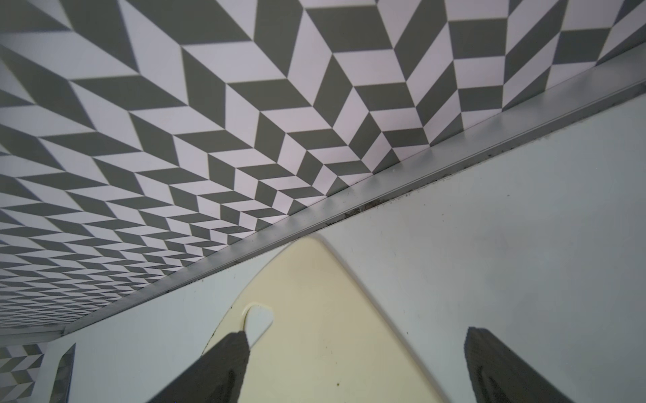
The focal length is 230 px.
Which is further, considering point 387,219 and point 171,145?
point 387,219

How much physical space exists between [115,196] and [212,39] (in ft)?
0.583

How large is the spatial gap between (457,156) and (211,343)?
0.318 m

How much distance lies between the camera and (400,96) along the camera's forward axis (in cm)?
15.9

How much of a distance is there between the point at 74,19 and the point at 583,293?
26.1cm

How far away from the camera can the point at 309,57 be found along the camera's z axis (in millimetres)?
123

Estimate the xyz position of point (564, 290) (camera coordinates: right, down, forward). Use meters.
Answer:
(0.123, 0.041, 0.118)

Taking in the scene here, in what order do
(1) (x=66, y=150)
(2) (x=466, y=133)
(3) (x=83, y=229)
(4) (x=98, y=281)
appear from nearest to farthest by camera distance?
(1) (x=66, y=150) → (2) (x=466, y=133) → (3) (x=83, y=229) → (4) (x=98, y=281)

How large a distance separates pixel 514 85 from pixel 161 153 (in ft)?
0.873

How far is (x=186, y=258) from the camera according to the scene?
12.86 inches

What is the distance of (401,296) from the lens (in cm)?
15.9

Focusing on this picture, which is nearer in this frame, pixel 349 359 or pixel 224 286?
pixel 349 359

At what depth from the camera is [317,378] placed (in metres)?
0.173

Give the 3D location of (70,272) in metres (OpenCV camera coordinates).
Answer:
(-0.354, 0.085, 0.308)

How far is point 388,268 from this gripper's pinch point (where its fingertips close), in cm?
8.8

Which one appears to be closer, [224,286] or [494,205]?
[494,205]

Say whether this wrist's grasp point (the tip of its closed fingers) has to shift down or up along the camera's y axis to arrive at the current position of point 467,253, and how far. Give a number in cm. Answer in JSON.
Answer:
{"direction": "up", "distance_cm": 2.2}

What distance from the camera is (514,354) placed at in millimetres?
68

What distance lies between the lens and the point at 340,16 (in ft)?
0.357

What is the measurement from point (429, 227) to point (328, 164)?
0.100 m

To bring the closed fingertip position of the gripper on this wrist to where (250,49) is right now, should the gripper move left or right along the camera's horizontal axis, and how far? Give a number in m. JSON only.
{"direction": "left", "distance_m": 0.045}

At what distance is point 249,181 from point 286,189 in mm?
36

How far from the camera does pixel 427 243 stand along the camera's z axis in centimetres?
16.4

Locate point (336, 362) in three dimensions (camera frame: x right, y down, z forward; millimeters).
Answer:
(5, 109, 169)

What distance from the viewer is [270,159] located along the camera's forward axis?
0.630 feet

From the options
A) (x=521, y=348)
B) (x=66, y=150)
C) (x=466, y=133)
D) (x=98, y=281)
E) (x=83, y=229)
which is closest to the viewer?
(x=521, y=348)

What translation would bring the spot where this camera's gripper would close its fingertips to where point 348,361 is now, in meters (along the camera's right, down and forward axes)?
(0.009, 0.055, 0.070)
